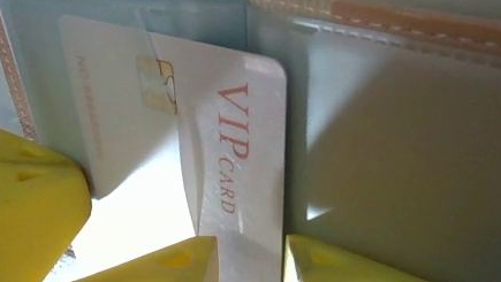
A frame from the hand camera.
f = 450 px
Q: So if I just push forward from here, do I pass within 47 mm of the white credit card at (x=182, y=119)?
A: yes
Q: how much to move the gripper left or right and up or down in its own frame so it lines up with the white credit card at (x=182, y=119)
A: It's 14 mm left and 29 mm up.
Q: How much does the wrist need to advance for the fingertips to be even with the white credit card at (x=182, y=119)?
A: Close to 8 mm.
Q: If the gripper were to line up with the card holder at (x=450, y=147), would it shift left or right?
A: Confirmed: right.
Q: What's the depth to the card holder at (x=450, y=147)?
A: Approximately 70 mm.
